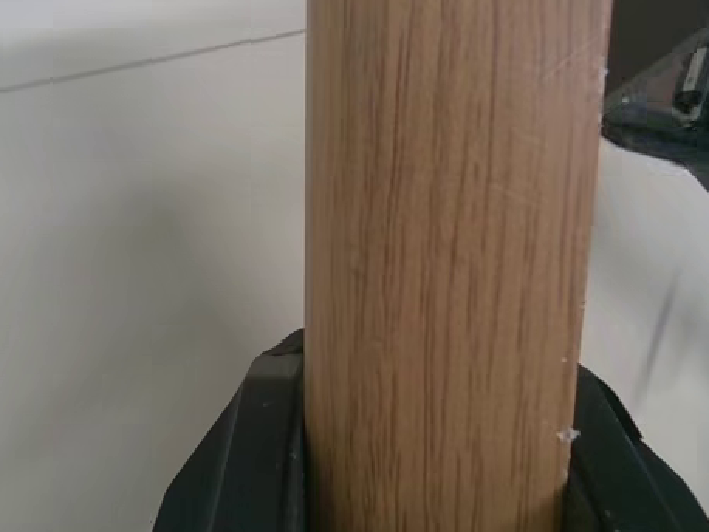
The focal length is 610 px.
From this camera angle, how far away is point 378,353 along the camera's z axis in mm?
64

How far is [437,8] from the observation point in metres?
0.062

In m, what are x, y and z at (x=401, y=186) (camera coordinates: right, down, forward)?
(0.005, -0.008, 0.063)

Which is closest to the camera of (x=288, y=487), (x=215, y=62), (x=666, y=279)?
(x=288, y=487)

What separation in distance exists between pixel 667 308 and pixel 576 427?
37.0cm

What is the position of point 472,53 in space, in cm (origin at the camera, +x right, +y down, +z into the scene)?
(1.2, -2.1, 6.2)

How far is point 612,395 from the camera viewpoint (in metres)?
0.076

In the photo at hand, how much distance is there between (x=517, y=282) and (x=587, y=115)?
0.018 meters

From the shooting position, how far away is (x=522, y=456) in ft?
0.210

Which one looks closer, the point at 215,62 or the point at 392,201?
the point at 392,201

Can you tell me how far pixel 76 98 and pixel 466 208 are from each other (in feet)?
0.660

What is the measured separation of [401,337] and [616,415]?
30 mm

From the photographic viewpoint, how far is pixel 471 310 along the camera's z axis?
64 millimetres

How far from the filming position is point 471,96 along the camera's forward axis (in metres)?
0.063

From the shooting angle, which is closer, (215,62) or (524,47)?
(524,47)

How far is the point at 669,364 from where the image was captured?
0.360 meters

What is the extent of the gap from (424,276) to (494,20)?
0.026m

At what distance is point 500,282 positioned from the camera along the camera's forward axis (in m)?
0.064

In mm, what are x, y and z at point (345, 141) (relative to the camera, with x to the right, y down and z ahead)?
(-1, -13, 65)

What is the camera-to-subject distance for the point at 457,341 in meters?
0.064

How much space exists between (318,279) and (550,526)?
0.121 feet

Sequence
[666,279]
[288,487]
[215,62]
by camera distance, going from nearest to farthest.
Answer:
[288,487], [215,62], [666,279]
